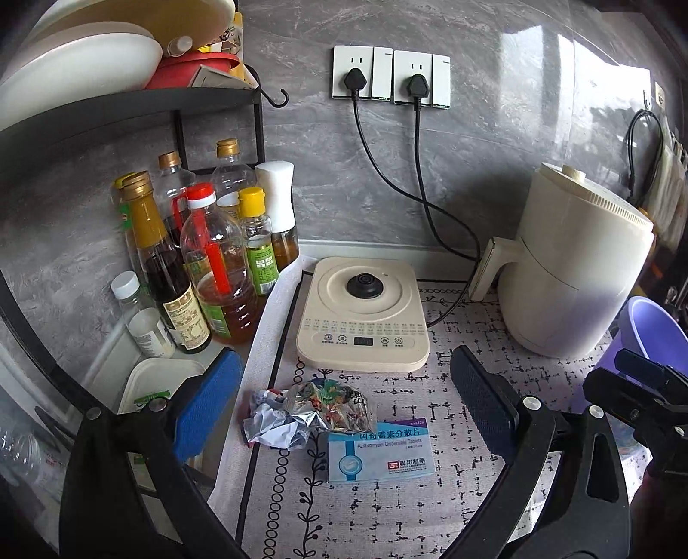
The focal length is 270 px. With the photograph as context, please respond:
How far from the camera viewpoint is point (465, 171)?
0.382 metres

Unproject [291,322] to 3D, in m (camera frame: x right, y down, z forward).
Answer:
(-0.078, 0.070, 0.386)

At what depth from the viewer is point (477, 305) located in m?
0.418

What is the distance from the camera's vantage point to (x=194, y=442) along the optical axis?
0.065 metres

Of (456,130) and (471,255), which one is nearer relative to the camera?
(456,130)

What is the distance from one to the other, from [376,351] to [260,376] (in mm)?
147

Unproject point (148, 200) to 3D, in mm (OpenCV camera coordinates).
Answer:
(-206, -79, 215)

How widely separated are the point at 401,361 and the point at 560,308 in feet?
0.752

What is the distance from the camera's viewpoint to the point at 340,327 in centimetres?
34.4

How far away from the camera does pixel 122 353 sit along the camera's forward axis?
26.4cm

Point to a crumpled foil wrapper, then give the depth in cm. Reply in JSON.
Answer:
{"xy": [317, 408], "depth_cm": 23.4}

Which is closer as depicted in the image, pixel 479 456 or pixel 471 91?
pixel 479 456

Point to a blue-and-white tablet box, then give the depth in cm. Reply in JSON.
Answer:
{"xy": [381, 454], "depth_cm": 21.1}

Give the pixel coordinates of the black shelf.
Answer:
(128, 107)

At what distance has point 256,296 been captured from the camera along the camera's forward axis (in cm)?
39.1

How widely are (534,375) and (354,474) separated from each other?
0.942 ft

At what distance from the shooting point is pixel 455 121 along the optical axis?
1.100ft

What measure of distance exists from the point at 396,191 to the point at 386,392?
306 millimetres

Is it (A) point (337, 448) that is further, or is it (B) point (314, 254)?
(B) point (314, 254)

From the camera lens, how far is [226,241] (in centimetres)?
27.6
